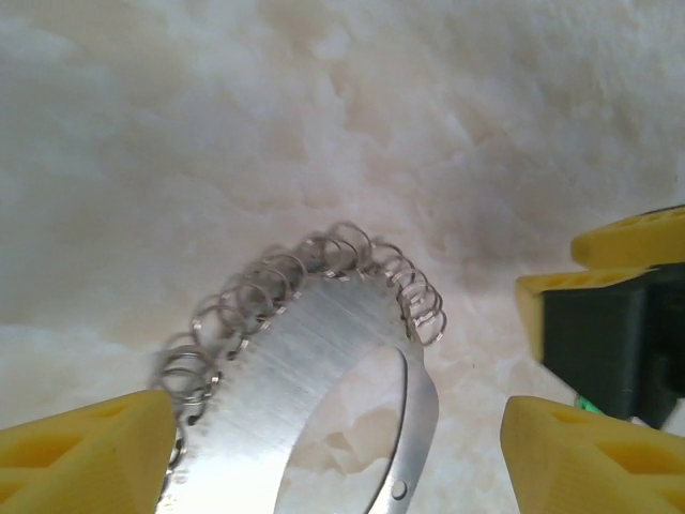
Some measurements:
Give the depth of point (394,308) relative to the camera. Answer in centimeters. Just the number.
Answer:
21.9
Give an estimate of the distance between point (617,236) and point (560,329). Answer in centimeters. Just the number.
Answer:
7.8
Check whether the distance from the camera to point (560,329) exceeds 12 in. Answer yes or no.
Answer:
No.
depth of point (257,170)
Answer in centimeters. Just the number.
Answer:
19.8
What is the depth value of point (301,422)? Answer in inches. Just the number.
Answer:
7.4
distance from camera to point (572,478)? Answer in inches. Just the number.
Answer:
2.7
